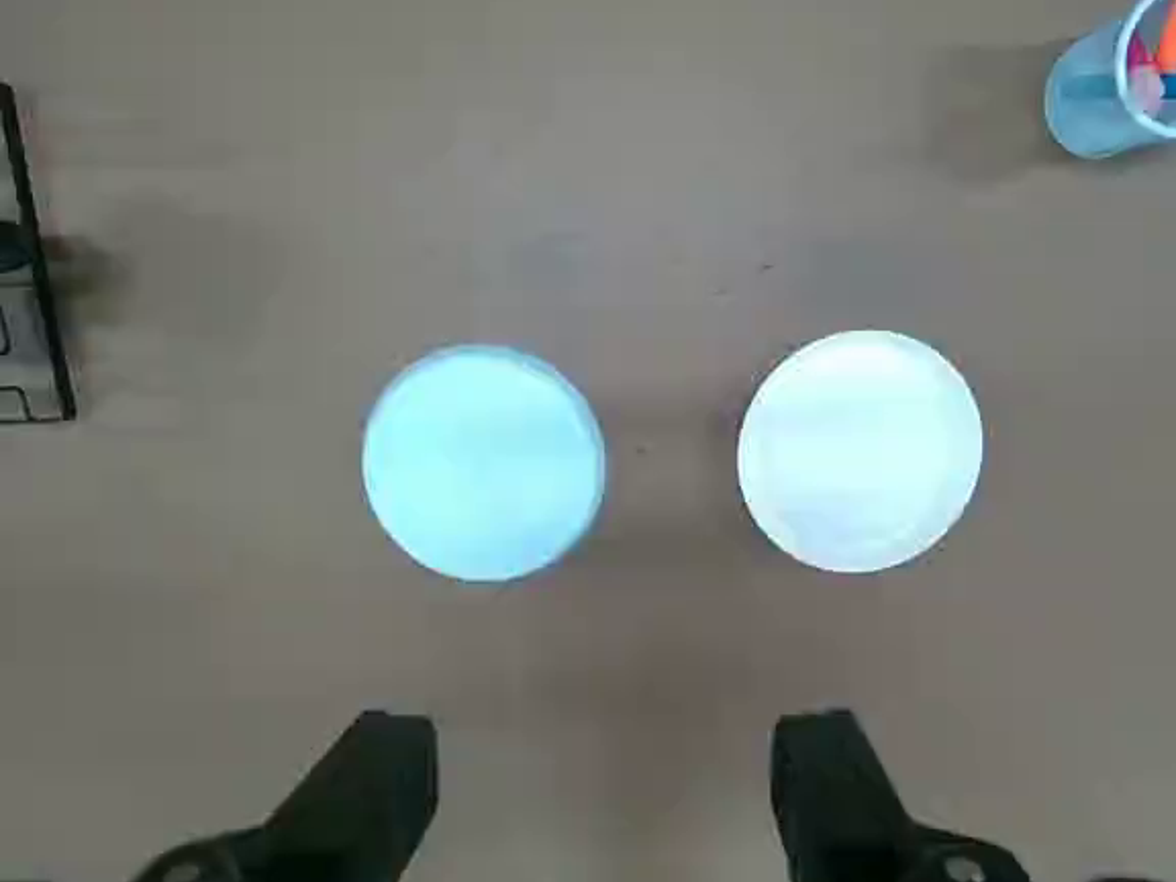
### The white plate at pixel (864,433) — how wide is it in reality? I need it in centimetres. Leave out the unit.
18.0

### Need depth of the white plate at pixel (864,433) from the camera. I need it in centimetres. Leave out the unit.
58.4

